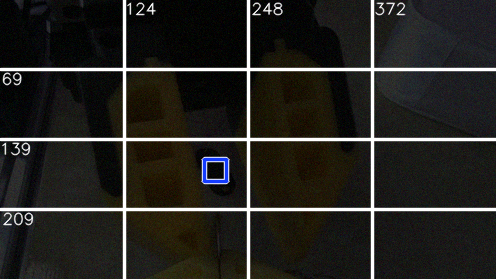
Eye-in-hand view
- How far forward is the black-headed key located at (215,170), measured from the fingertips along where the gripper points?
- 187mm
